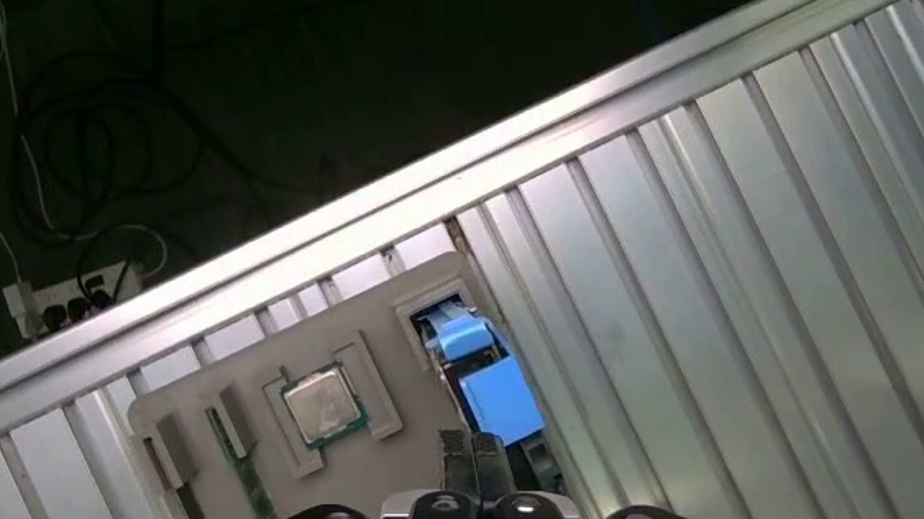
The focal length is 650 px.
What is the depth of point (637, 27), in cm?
123.4
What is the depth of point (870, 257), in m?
0.385
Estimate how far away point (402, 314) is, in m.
0.328
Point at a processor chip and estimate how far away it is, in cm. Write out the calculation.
Position in the image: (320, 399)
Opposite edges: (308, 375), (338, 435)
Size in pixels = √((338 - 308)² + (435 - 375)²) = 67 px
Actual size ≈ 3.6 cm
Distance = focal length × actual size / size in pixels = 650 × 3.6 / 67 = 34.9 cm
